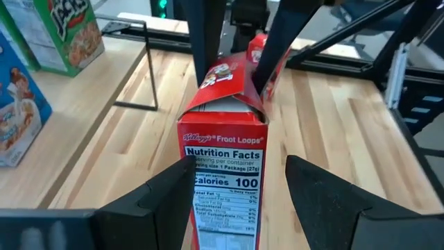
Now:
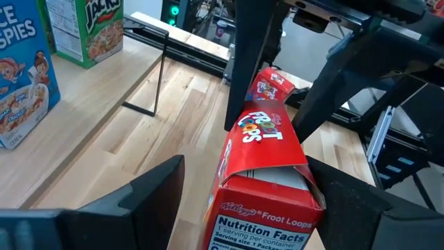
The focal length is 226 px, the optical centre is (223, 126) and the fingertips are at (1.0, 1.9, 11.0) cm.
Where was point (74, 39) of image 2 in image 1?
[52, 50]
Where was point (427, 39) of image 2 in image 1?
out of view
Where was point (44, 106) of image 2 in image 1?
[36, 120]
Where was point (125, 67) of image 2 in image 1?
[111, 66]
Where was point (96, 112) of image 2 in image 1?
[88, 116]
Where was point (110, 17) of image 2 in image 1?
[81, 20]
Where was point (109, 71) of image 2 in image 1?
[96, 74]
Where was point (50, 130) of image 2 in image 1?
[48, 141]
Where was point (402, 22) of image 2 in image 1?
out of view
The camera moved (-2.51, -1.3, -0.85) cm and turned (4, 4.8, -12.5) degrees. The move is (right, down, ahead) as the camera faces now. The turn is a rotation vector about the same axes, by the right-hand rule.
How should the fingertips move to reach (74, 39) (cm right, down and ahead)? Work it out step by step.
In image 1: (52, 50)
Lens distortion: small
Without the rotation = (52, 50) rotated by (-4, -4.8, 12.5) degrees = (46, 24)
Disparity in x = 46 - 74 = -28 px
Pixels from centre = 46 - 223 = -177 px
Depth = (focal length · move right - pixels from centre · move ahead) / disparity = (226 · (-2.51) - (-177) · (-0.85)) / (-28) = (-567.26 - 150.45) / (-28) = -717.71 / (-28) = 25.6 cm
Right of the camera ≈ -17.1 cm
Down from the camera ≈ -10.0 cm
Offset = (right, down, depth) - fingertips = (-17.1, -10.0, 25.6) - (1.0, 1.9, 11.0) = (-18.1, -11.9, 14.6) cm
Between the fingers? no
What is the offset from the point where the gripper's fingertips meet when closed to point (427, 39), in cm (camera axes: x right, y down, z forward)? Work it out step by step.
In image 1: out of view, so can't triangulate
Depth by eye ≈ 10.6 cm
Right of the camera = (x - centre x) · depth / focal length = (427 - 223) · 10.6 / 226 = 9.6 cm
Down from the camera = (y - centre y) · depth / focal length = (39 - 126) · 10.6 / 226 = -4.1 cm
Offset = (right, down, depth) - fingertips = (9.6, -4.1, 10.6) - (1.0, 1.9, 11.0) = (8.6, -6.0, -0.4) cm
Between the fingers? no
